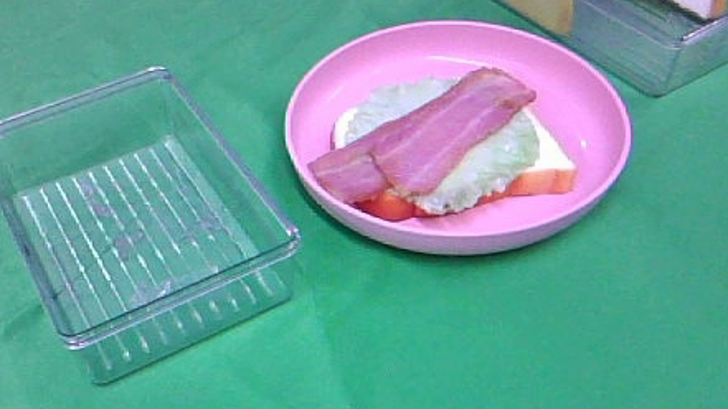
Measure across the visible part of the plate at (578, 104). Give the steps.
Real size: about 20.7 cm
Edges: (286, 137), (629, 137)
Apparent size = 629 - 286 = 343 px
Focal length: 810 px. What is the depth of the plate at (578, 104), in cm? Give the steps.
Depth = focal length * real size / apparent size = 810 * 20.7 / 343 = 48.9 cm
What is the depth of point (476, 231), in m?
0.452
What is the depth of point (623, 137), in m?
0.493
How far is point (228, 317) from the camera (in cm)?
44.8
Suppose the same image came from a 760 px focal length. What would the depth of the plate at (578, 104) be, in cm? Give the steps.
Depth = focal length * real size / apparent size = 760 * 20.7 / 343 = 45.9 cm
